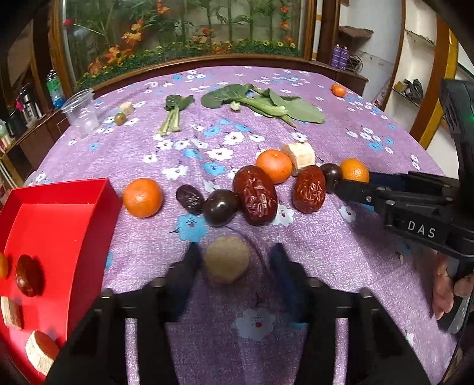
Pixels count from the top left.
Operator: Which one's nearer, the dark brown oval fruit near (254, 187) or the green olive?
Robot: The dark brown oval fruit.
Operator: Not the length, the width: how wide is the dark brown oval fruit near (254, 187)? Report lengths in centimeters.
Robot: 2.8 centimeters.
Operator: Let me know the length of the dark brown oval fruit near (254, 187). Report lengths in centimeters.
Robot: 4.8 centimeters.
